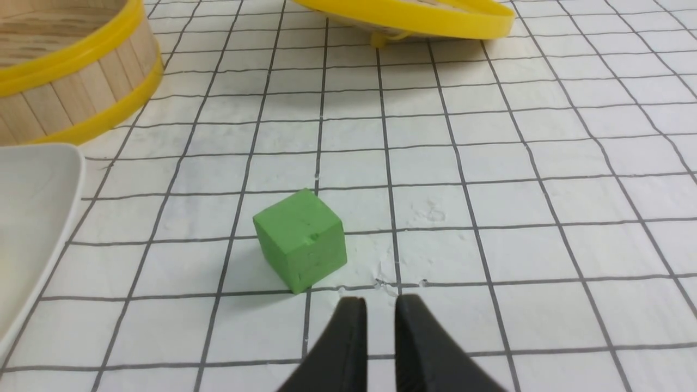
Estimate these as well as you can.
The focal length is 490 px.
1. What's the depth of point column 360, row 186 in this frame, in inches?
~12.6 in
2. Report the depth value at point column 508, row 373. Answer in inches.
~8.9 in
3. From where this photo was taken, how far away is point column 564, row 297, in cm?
~25.3 cm
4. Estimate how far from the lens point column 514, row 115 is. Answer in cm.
~36.9 cm
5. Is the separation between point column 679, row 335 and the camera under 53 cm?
yes
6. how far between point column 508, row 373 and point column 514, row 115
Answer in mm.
~208 mm
